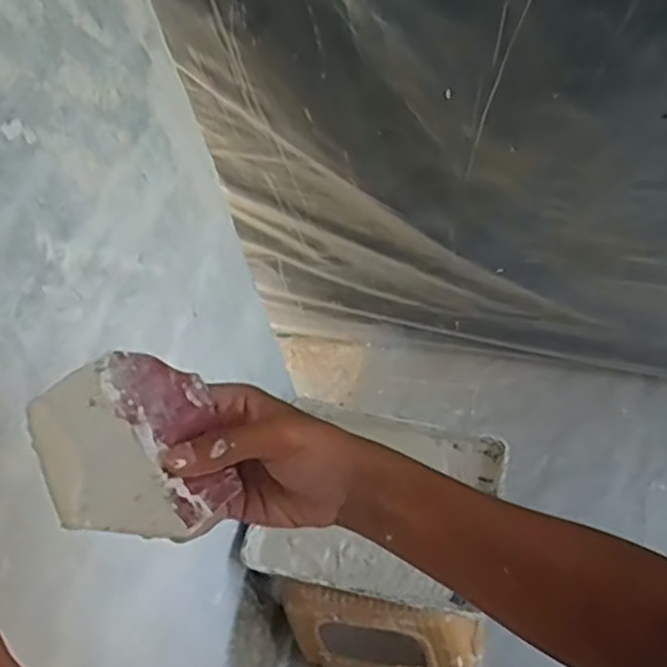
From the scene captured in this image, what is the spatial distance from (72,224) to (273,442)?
29.5cm

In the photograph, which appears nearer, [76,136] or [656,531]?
[76,136]

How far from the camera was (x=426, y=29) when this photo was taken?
75.0 centimetres

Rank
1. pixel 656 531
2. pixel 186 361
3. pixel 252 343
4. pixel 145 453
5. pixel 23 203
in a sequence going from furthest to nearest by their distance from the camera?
pixel 656 531 > pixel 252 343 > pixel 186 361 > pixel 23 203 > pixel 145 453

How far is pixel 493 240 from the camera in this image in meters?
1.14

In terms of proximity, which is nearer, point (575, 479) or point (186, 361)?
point (186, 361)

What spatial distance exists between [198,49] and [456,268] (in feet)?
1.97

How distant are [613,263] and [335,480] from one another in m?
0.88

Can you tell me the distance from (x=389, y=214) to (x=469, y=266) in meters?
0.20

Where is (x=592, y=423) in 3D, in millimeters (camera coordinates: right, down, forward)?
(596, 206, 1584)

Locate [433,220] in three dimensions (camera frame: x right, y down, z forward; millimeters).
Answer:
(160, -179, 1113)

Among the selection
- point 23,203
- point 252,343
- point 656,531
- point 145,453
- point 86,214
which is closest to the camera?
point 145,453

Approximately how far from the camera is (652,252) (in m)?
1.06

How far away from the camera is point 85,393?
0.37m

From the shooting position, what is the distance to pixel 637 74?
0.71 m

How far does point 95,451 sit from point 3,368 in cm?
21.2

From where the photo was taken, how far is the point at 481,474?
3.497ft

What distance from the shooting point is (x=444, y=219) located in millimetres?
1107

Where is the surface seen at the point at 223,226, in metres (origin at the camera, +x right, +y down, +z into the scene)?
(-0.126, -0.125, 0.838)

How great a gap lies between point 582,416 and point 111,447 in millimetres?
1389

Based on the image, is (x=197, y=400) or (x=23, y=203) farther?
(x=23, y=203)

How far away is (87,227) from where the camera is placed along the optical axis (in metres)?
0.59

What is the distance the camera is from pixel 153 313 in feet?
2.33
